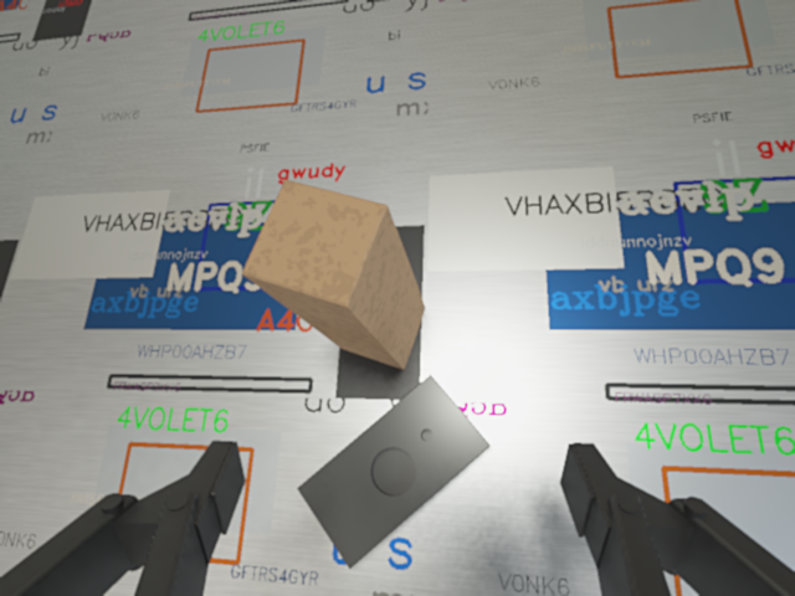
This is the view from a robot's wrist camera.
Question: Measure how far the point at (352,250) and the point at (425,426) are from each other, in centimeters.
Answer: 12

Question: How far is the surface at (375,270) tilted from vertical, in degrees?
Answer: 0

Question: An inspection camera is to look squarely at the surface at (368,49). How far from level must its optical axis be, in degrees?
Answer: 90

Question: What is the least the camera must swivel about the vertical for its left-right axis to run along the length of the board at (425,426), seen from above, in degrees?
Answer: 39

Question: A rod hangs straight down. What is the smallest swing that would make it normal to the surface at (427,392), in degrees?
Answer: 0

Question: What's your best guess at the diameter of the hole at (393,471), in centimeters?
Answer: 2

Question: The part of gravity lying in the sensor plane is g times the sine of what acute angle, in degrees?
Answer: 20

